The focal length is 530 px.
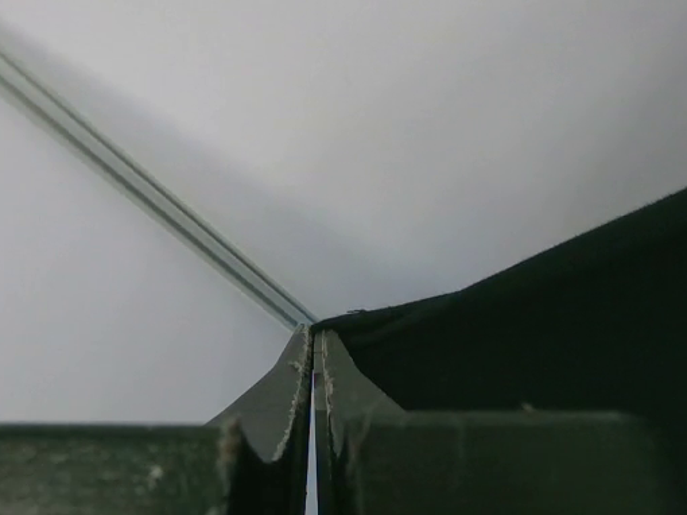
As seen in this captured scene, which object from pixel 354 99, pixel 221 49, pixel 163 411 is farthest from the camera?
pixel 354 99

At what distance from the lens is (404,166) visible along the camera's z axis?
647mm

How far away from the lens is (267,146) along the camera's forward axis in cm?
62.1

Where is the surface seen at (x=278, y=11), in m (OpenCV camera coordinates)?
(-0.065, -0.245, 0.530)

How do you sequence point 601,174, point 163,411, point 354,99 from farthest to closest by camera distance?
point 601,174 > point 354,99 > point 163,411

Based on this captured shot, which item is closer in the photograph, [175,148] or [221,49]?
[221,49]

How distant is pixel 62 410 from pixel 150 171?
0.307 metres

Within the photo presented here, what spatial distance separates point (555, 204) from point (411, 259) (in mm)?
199

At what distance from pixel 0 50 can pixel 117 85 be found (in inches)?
4.53

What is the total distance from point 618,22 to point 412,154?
24.8 cm

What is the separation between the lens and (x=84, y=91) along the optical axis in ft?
1.852

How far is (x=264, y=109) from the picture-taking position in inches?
23.32

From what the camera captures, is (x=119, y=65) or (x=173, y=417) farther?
(x=119, y=65)

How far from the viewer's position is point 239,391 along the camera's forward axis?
23.76 inches

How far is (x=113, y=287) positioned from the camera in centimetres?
53.1

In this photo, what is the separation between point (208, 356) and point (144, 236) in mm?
156

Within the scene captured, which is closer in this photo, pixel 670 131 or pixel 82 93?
pixel 82 93

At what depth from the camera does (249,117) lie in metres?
0.597

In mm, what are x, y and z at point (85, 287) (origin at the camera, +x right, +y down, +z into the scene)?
(-251, 30, 505)

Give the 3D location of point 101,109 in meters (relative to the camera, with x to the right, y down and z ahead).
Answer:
(-0.268, -0.163, 0.580)

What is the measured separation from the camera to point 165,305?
578 mm

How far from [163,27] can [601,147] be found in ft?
1.678

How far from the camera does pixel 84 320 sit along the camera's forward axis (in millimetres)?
487
